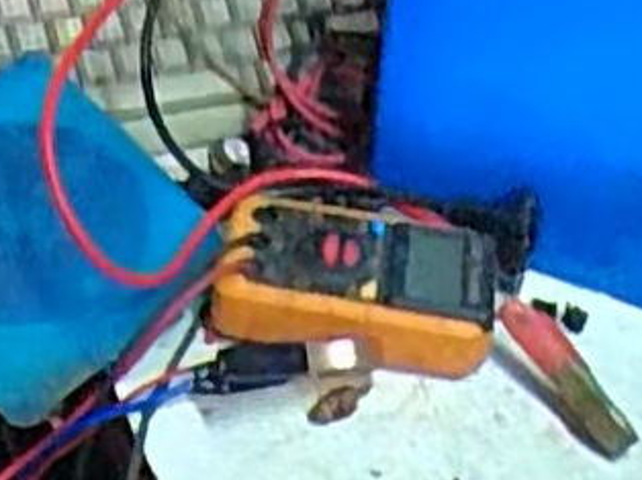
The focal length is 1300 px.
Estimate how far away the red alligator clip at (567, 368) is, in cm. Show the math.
Edge pixels: (507, 298), (618, 456)
Real size ≈ 7.6 cm
Size in the image = √((618 - 507)² + (456 - 298)²) = 193 px
Distance = focal length × real size / size in the image = 1300 × 7.6 / 193 = 51.2 cm
